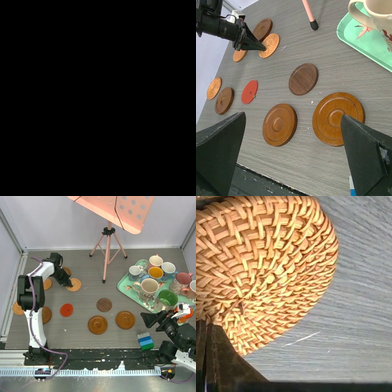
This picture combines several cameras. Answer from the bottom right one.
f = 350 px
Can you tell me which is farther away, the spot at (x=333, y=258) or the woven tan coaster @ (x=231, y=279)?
spot at (x=333, y=258)
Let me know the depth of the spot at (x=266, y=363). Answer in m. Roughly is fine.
0.22
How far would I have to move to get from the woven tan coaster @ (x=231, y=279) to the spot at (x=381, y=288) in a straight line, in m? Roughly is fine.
0.11
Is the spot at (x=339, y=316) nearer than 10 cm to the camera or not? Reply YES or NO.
NO
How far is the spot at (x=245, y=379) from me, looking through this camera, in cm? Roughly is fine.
8
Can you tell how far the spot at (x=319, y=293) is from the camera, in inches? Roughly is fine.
7
